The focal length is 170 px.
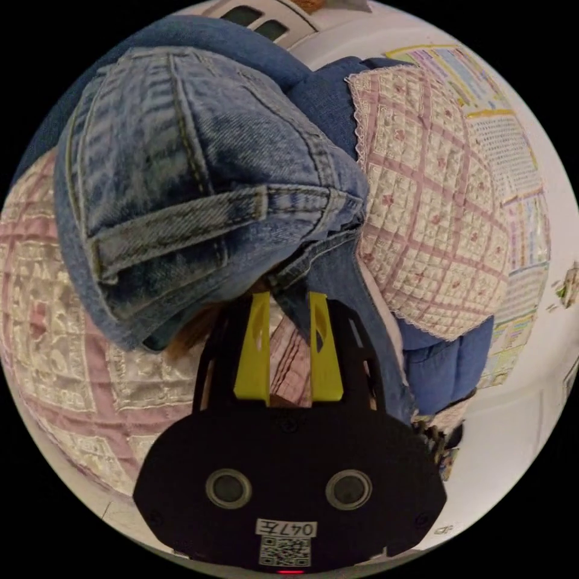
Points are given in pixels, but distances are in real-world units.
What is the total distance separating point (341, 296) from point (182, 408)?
1.441 ft

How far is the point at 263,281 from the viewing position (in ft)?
1.01

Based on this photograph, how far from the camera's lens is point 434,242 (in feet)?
1.69

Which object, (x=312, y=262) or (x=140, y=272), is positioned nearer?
(x=140, y=272)

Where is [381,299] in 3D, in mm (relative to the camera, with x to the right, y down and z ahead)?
(426, 18, 746)

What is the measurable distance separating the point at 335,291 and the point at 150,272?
0.42 metres

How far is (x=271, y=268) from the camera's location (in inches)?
11.75

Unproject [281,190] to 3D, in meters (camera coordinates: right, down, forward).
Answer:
(-0.007, -0.072, 0.103)

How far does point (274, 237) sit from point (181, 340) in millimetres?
199

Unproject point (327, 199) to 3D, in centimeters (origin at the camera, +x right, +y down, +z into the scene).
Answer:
(3.2, -8.6, 13.7)

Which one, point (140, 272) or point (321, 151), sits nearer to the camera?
point (140, 272)

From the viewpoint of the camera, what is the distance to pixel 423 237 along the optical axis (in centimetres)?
52.2

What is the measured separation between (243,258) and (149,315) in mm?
86

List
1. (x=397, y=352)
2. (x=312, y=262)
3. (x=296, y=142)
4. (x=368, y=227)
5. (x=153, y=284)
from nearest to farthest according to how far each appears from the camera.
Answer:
1. (x=153, y=284)
2. (x=296, y=142)
3. (x=312, y=262)
4. (x=368, y=227)
5. (x=397, y=352)

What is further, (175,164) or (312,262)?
(312,262)

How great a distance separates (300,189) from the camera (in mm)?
113

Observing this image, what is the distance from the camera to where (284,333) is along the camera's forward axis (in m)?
0.34

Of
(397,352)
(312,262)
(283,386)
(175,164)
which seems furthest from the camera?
(397,352)

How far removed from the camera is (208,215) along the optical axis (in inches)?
3.17

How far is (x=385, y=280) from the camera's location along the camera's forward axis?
2.287ft

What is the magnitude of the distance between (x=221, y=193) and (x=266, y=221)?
0.04 m

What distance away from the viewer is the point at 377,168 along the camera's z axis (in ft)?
1.42

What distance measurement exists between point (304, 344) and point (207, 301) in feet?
0.74
